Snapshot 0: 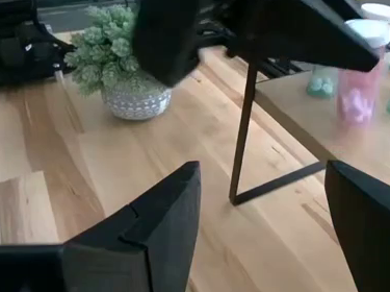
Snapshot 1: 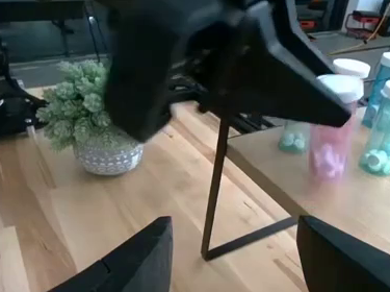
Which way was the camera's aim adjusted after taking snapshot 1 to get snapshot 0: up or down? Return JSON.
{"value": "down"}
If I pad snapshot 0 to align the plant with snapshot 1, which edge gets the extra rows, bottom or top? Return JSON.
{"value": "top"}
